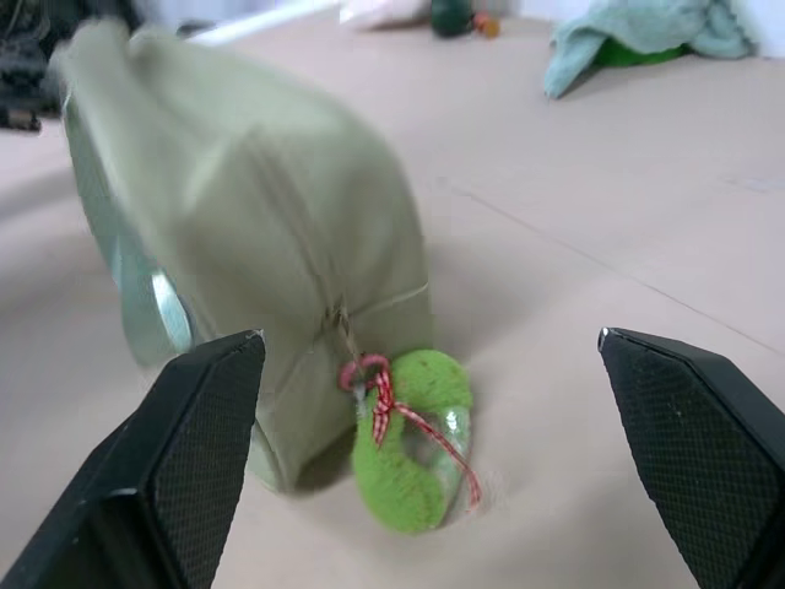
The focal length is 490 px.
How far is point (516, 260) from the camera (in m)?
0.303
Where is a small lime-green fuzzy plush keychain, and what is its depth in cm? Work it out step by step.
Position in the image: (410, 496)
Opposite edges: (401, 356), (426, 531)
Size in the image = √((426 - 401)² + (531 - 356)²) = 177 px
True size ≈ 6.8 cm
Distance = focal length · true size / size in the image = 490 · 6.8 / 177 = 18.8 cm
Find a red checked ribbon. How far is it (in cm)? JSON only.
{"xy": [385, 404], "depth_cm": 18.7}
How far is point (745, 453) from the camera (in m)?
0.062
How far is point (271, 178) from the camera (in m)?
0.153
